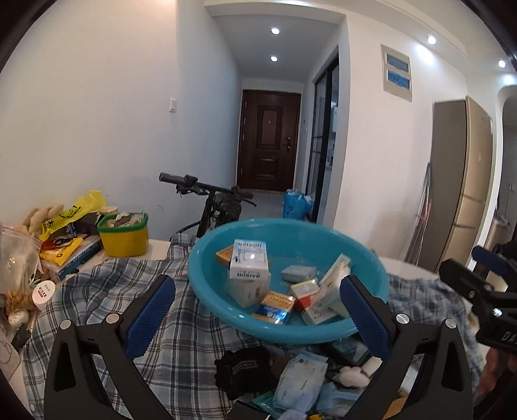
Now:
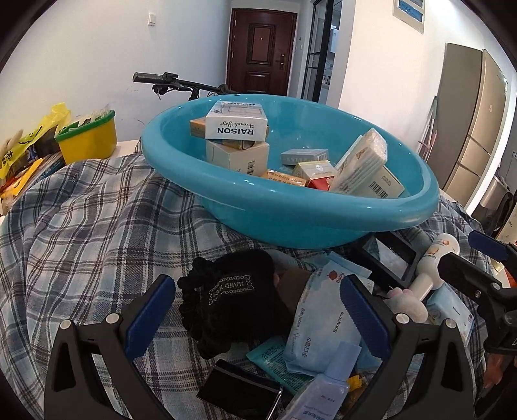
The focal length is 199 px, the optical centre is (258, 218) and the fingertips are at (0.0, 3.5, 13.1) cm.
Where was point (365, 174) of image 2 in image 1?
[332, 298]
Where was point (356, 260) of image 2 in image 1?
[318, 352]
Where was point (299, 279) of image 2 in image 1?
[284, 362]
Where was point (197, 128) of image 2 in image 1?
[221, 260]
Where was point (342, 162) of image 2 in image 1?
[323, 280]
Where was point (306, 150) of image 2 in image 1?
[300, 268]
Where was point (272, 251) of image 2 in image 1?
[270, 347]
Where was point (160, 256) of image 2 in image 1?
[200, 345]
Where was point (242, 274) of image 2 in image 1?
[252, 359]
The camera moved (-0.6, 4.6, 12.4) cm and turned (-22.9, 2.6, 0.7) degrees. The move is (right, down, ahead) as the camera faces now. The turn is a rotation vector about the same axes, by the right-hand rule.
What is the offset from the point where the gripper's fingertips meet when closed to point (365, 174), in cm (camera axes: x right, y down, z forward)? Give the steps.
Match in image 1: (332, 298)
Lens distortion: large, but it mostly cancels out here
Without the rotation = (332, 298) rotated by (22.9, -2.6, -0.7) degrees = (317, 213)
Shift in x = 317 - 365 = -48 px
Pixels from centre = 317 - 258 = 59 px
Depth = (focal length * move right - pixels from centre * move ahead) / shift = (199 * (-0.6) - 59 * 12.4) / (-48) = (-119.4 - 731.6) / (-48) = -851 / (-48) = 17.7 cm
Right of the camera: about 10.8 cm
Down from the camera: about -4.4 cm
From the fingertips = (right, down, depth) - fingertips = (10.8, -4.4, 17.7) - (0.0, 3.5, 13.1) = (10.8, -7.9, 4.6) cm
Would closing now pinch that exact spot? no
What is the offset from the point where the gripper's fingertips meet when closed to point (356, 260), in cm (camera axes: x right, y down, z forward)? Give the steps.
Match in image 1: (318, 352)
Lens distortion: too large to triangulate
Estimated depth: about 17.3 cm
Right of the camera: about 9.5 cm
Down from the camera: about 4.1 cm
From the fingertips = (right, down, depth) - fingertips = (9.5, 4.1, 17.3) - (0.0, 3.5, 13.1) = (9.5, 0.6, 4.2) cm
Would closing now pinch that exact spot? no
